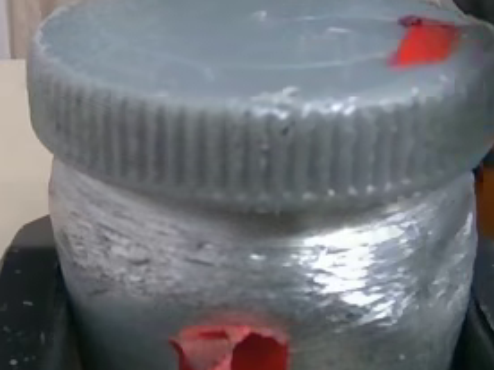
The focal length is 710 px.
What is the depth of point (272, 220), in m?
0.057
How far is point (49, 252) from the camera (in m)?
0.079
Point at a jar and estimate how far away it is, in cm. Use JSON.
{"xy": [249, 344], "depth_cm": 6.0}
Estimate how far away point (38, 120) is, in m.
0.065
